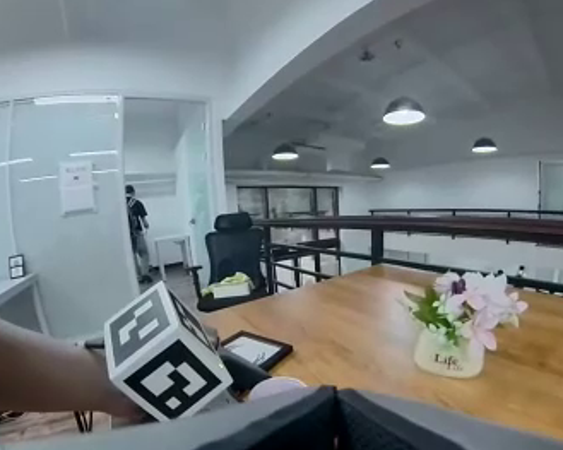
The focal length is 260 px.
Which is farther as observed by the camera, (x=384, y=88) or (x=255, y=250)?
(x=384, y=88)

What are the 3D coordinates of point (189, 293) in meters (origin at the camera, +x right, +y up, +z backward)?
(-1.350, -0.951, -3.629)

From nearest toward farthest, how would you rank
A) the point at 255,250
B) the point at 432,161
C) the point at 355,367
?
the point at 355,367 → the point at 255,250 → the point at 432,161

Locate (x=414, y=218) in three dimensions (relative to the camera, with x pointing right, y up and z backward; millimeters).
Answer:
(618, 44, -1107)

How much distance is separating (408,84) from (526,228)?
4532mm

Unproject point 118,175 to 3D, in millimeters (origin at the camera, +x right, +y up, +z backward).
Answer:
(-1653, 527, -2524)

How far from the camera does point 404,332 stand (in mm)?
498

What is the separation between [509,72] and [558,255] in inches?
138.02

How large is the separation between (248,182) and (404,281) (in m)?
5.379

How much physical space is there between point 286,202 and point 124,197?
4284mm

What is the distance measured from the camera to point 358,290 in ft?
2.709

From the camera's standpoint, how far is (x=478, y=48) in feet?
9.231

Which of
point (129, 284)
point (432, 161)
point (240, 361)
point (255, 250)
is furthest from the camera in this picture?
point (432, 161)

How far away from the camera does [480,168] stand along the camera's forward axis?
479.8 centimetres

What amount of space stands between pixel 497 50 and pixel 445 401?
15.791 ft

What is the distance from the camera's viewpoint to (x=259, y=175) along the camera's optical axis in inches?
230.96

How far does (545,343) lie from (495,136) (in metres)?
6.130

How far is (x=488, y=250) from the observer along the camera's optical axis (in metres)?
4.514

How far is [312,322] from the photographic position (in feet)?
2.024

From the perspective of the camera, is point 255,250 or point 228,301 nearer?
point 228,301

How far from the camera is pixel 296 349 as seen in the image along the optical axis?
1.639ft

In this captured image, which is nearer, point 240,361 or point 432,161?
point 240,361

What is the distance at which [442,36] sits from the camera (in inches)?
108.19
